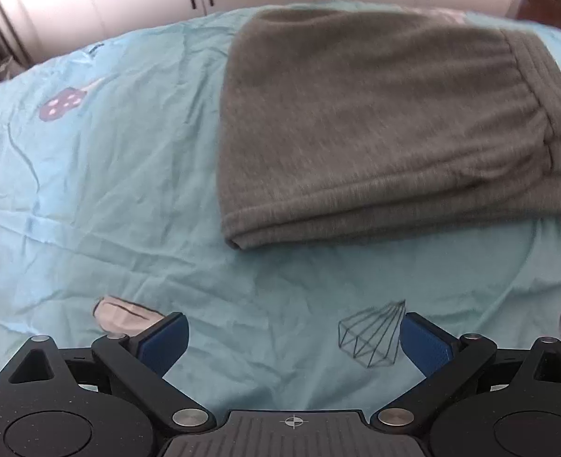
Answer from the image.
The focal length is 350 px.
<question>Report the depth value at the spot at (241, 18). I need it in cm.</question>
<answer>45.9 cm</answer>
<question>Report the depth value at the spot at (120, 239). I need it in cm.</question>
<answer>29.8 cm</answer>
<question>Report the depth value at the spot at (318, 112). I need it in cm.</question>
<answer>30.0 cm</answer>
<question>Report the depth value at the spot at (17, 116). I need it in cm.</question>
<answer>40.4 cm</answer>
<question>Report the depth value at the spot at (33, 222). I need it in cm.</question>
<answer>32.5 cm</answer>
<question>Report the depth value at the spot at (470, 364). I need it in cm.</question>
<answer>7.7 cm</answer>
